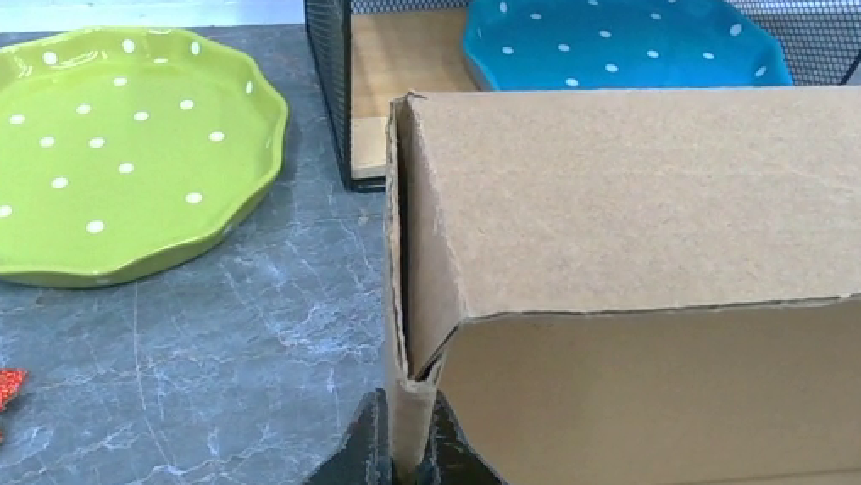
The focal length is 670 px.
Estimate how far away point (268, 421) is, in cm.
27.8
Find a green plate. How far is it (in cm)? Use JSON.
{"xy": [90, 158], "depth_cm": 35.0}
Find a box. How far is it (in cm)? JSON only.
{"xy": [670, 299], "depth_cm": 9.3}
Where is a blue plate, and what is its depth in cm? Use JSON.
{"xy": [572, 26], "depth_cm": 43.1}
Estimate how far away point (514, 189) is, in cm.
10.7
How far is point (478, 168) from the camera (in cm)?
11.0
